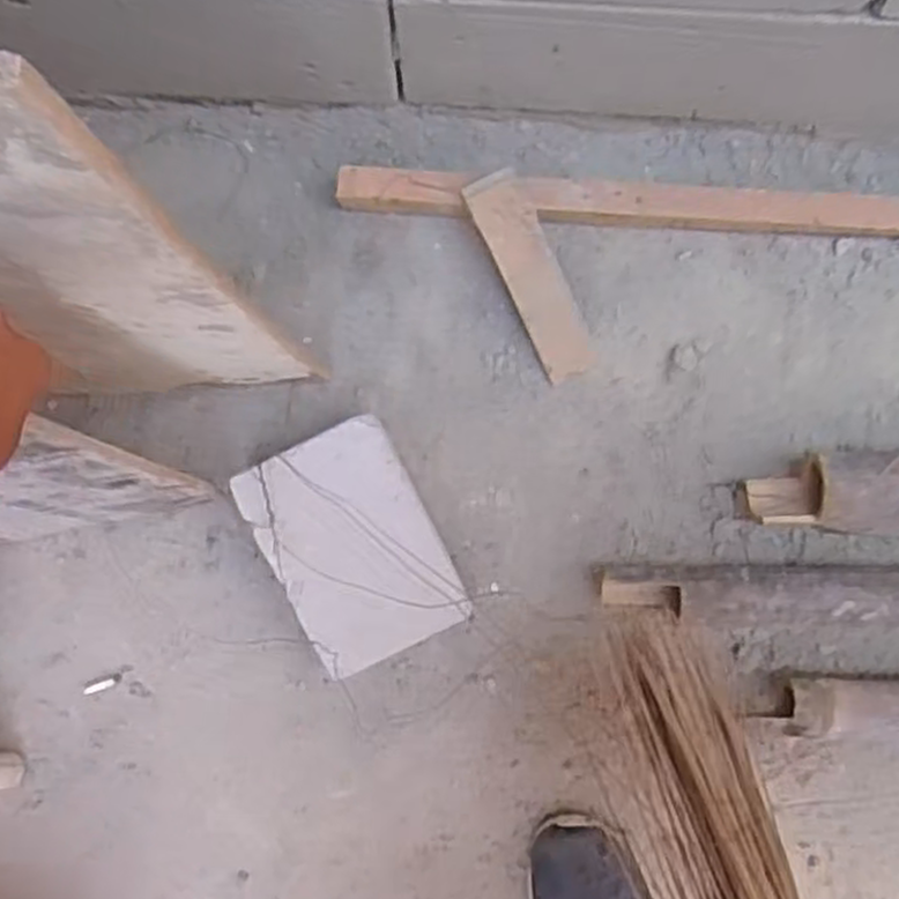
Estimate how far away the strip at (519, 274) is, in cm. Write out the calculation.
Edge pixels: (486, 176), (580, 372)
True size ~ 19.8 cm
Size in the image = sqrt((580 - 486)**2 + (372 - 176)**2) = 217 px
Focal length ~ 910 px
Depth = focal length * true size / size in the image = 910 * 19.8 / 217 = 83.0 cm
